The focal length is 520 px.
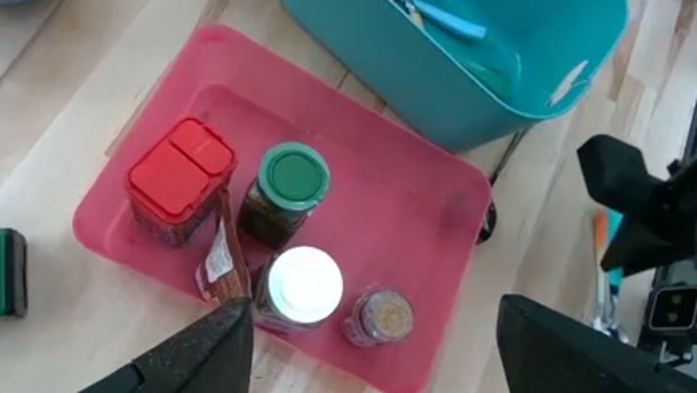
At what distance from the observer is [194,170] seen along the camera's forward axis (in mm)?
324

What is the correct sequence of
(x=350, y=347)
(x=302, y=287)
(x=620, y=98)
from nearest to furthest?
(x=302, y=287), (x=350, y=347), (x=620, y=98)

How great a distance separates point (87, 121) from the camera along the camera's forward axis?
1.289ft

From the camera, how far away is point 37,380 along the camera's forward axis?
33.2cm

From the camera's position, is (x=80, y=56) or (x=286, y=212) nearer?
(x=286, y=212)

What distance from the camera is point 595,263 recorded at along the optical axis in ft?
1.648

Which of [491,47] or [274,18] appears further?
[491,47]

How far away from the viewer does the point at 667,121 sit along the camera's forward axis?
1.948 feet

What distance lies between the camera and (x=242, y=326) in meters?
0.091

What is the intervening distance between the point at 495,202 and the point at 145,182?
0.315m

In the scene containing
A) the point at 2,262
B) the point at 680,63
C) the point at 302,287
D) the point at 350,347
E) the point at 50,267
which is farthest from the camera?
the point at 680,63

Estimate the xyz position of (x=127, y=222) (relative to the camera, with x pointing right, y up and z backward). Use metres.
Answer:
(-0.164, -0.019, -0.378)

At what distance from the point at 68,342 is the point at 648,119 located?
605mm

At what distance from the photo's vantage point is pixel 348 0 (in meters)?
0.386

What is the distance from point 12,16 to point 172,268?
0.765 ft

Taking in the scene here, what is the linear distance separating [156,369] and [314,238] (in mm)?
352

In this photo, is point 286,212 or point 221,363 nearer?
point 221,363

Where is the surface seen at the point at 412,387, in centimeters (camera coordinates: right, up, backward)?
(4.4, -13.1, -35.0)

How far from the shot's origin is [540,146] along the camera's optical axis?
524mm

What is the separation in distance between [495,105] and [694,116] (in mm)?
386

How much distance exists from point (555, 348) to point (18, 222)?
38.3 centimetres

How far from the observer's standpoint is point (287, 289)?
0.963 ft

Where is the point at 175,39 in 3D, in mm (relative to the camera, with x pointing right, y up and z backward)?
(-145, 131, -436)
